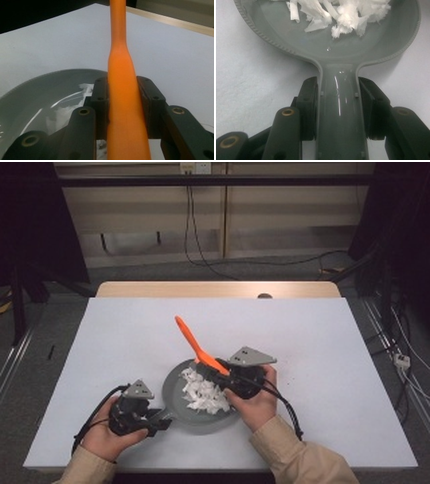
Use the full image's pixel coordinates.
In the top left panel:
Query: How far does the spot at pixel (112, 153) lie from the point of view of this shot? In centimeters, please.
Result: 6.9
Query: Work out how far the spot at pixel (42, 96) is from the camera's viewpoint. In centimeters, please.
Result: 18.2
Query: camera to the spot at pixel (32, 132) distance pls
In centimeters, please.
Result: 6.1
